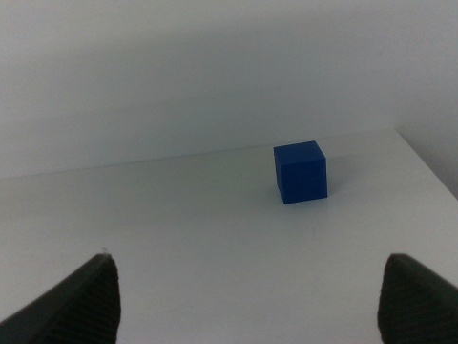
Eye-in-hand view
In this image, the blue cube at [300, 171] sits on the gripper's right.
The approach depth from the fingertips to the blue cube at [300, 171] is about 0.340 m.
